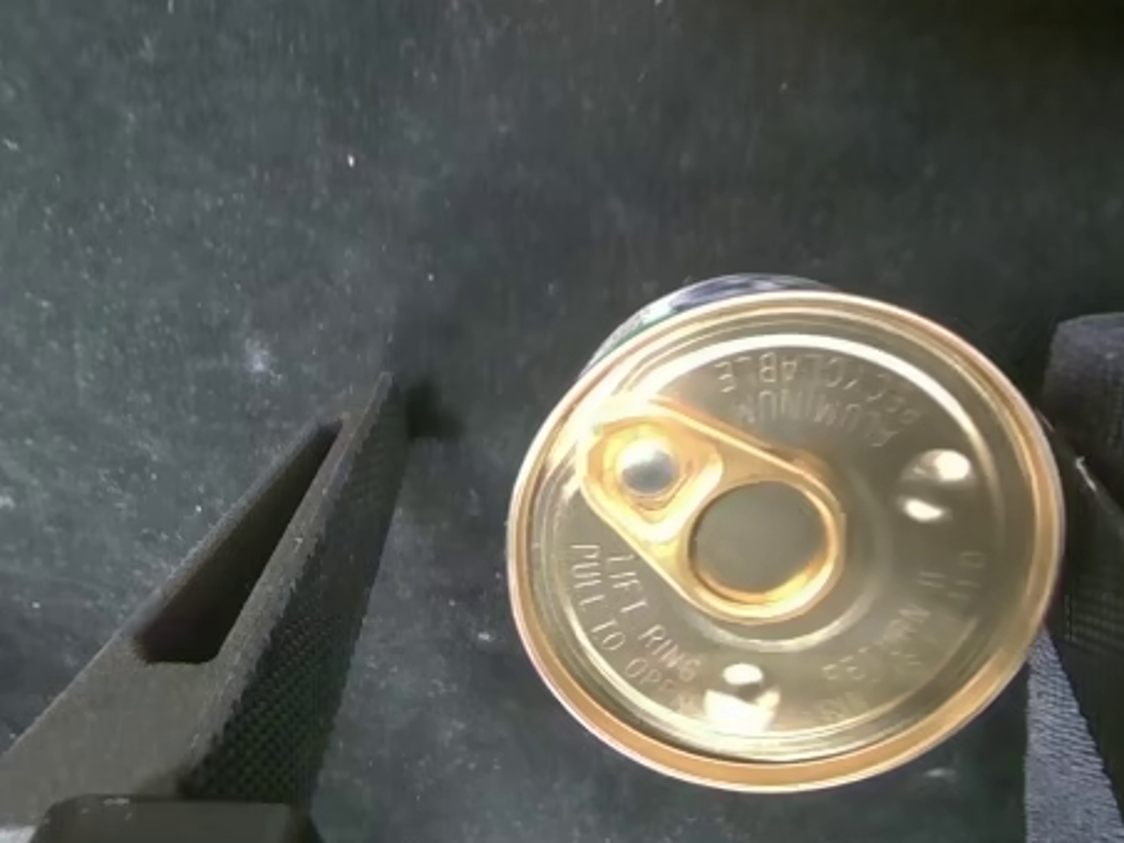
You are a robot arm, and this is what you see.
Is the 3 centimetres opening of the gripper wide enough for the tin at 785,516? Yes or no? No.
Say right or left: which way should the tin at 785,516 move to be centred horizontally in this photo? Left.
